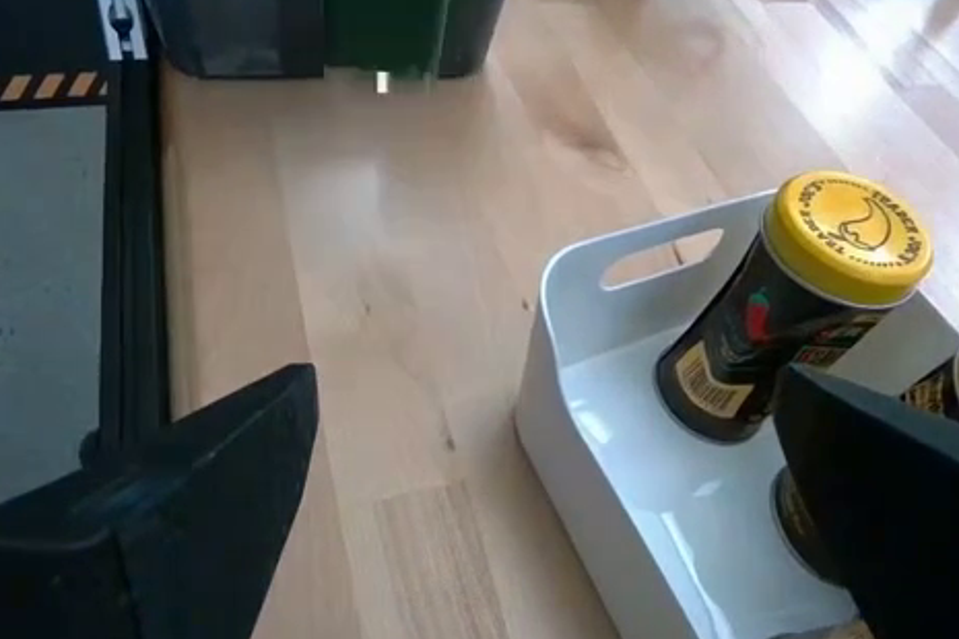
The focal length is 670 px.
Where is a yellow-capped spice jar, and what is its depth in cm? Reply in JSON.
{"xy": [840, 258], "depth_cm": 19.0}
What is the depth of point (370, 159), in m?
0.344
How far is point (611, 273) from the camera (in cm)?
32.0
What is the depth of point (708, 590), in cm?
23.6
